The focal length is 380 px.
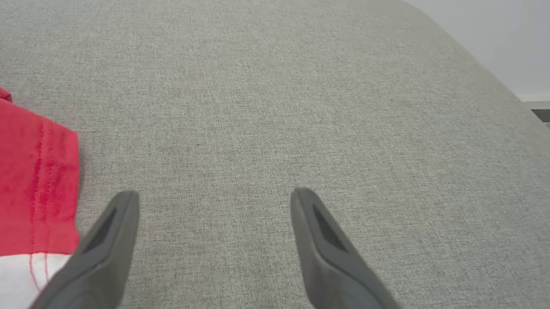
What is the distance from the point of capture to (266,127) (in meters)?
0.238

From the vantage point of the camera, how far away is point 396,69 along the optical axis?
0.324 m

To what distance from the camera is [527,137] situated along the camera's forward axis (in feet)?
0.958

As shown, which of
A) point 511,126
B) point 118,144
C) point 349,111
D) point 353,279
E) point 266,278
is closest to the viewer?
point 353,279

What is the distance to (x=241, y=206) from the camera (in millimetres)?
193

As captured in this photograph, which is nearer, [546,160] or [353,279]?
[353,279]

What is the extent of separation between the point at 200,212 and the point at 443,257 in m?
0.125

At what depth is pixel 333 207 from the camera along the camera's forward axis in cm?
20.4

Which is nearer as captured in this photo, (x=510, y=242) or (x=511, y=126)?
(x=510, y=242)

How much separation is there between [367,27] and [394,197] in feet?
0.709

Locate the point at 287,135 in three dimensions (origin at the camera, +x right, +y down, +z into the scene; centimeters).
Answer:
(0.7, -1.1, 23.6)

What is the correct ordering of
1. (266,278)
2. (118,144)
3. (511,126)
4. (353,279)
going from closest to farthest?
(353,279), (266,278), (118,144), (511,126)

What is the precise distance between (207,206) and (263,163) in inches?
1.75

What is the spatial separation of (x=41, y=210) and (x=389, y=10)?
1.316ft

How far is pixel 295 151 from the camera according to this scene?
229mm

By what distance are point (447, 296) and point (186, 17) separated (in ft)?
0.926

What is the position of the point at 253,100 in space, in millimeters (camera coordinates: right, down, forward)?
(-14, -35, 255)

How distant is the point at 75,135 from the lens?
19.2 centimetres

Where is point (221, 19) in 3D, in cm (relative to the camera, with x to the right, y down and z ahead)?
(-4.7, -11.6, 33.4)

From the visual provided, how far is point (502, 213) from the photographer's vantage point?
0.743 ft

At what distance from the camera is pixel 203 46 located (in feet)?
0.966

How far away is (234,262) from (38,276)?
8.3cm

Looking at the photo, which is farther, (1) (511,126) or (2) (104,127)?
(1) (511,126)
